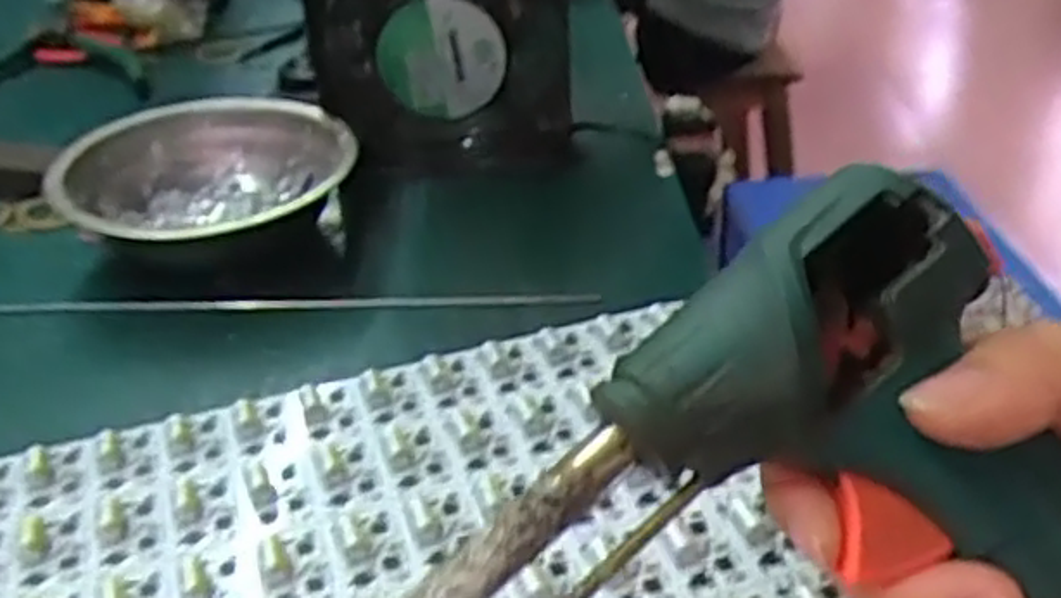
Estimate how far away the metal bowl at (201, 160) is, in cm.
46.2
